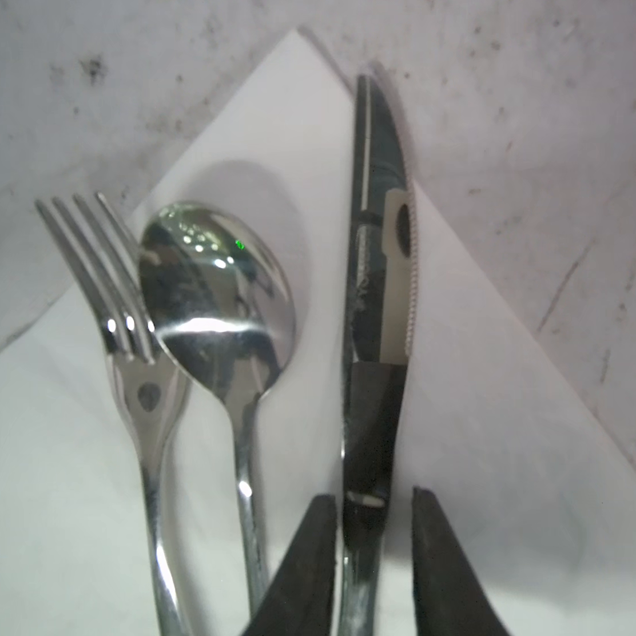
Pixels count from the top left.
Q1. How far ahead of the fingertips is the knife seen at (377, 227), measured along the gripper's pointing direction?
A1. 2.1 cm.

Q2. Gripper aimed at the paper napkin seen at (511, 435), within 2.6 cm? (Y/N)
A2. N.

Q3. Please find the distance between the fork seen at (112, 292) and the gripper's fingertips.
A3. 8.3 cm.

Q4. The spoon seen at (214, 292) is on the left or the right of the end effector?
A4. Left.

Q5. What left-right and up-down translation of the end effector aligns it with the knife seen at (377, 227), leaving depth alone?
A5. 0.3 cm right; 6.1 cm up.

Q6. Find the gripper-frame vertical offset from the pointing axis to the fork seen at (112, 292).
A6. 4.3 cm up.

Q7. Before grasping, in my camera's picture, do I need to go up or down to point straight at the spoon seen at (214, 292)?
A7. Up.

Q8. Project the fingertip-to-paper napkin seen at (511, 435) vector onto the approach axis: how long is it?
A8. 0.5 cm.

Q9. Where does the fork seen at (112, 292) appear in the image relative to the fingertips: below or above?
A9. Above.

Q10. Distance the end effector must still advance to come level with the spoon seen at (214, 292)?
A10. 0.9 cm.

